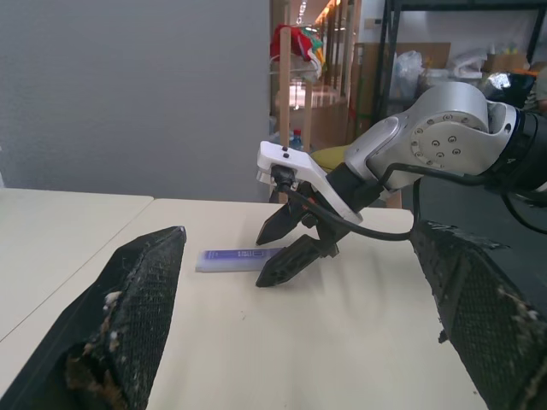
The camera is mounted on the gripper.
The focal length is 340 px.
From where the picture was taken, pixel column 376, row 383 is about 24.1 centimeters away.
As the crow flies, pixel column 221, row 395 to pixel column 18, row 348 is 18.1 centimeters.
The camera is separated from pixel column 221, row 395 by 23.1 centimeters.
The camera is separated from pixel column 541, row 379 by 5.7 centimeters.
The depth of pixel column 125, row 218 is 50.1 centimeters.
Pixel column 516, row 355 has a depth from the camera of 6.1 centimeters.
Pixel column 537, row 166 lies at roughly 24.2 centimeters from the camera.
